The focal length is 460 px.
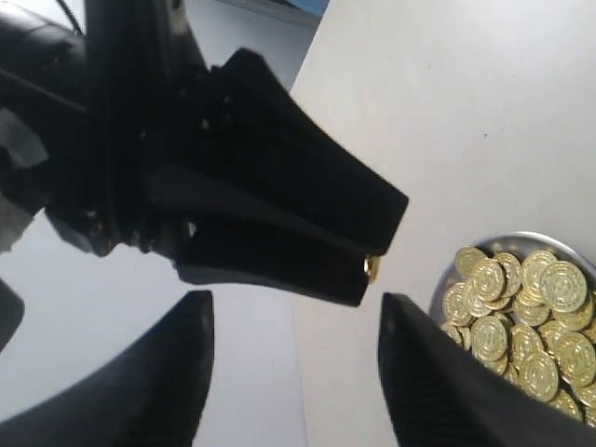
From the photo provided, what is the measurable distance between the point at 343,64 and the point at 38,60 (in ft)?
2.169

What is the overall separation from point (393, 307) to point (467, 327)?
1.071 feet

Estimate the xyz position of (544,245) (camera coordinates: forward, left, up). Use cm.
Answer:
(33.4, -17.9, -3.1)

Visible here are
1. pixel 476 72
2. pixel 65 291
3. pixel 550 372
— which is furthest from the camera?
pixel 65 291

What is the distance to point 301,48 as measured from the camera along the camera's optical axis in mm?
1344

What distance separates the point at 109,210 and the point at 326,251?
2.91 inches

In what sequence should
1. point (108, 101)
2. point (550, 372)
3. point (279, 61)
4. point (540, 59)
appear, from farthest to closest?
point (279, 61) → point (540, 59) → point (550, 372) → point (108, 101)

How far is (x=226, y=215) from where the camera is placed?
14.9 centimetres

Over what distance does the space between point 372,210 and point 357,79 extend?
1.936ft

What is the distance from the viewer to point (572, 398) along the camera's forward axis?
30.2 cm

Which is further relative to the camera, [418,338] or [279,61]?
[279,61]

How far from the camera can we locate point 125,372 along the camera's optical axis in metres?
0.077

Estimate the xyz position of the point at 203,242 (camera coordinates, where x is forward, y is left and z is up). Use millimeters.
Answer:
(155, 31, -14)

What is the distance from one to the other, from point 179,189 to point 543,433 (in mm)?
112

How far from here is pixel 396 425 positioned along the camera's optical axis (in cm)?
10.3

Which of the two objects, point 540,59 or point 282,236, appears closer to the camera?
point 282,236

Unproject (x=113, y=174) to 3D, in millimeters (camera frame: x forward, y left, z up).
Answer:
(147, 59, 9)

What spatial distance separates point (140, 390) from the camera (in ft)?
0.234

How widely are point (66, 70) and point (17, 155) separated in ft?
0.106

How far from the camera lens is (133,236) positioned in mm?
162

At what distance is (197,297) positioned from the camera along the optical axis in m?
0.109

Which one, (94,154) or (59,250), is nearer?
(94,154)

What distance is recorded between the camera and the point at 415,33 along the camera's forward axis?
561 millimetres
